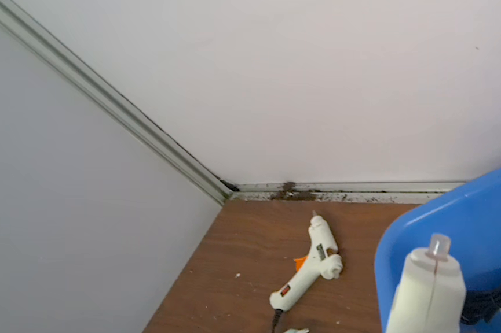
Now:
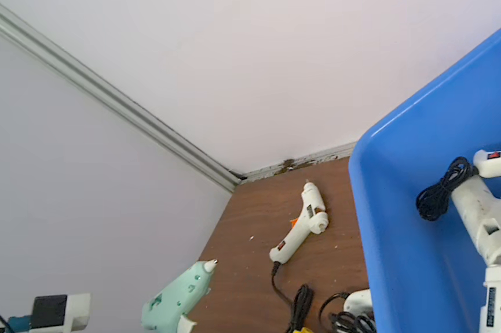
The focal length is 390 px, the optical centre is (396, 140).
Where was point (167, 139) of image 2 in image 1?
[155, 142]
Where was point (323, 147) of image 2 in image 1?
[333, 179]
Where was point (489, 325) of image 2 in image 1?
out of view
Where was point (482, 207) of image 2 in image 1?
out of view
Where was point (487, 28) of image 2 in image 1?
out of view
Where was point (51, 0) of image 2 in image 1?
out of view
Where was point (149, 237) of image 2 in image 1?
[120, 252]
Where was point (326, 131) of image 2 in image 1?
[341, 172]
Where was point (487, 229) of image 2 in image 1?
out of view
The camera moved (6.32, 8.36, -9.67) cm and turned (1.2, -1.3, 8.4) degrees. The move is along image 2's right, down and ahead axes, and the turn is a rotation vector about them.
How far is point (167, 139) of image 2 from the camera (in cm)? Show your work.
Match in image 1: (155, 142)
Lens distortion: small
With the camera's turn undone = (155, 142) rotated by (-1.2, 1.3, -8.4) degrees = (170, 184)
Parallax in y = 184 - 139 = 45 px
Pixels from centre = 184 - 140 = 44 px
Depth = (focal length · move down - pixels from centre · move ahead) / parallax = (390 · 8.36 - 44 · (-9.67)) / 45 = (3260.4 - (-425.48)) / 45 = 3685.88 / 45 = 81.9 cm
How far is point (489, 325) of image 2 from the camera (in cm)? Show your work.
Match in image 1: out of view, so can't triangulate
Depth by eye ≈ 31.3 cm
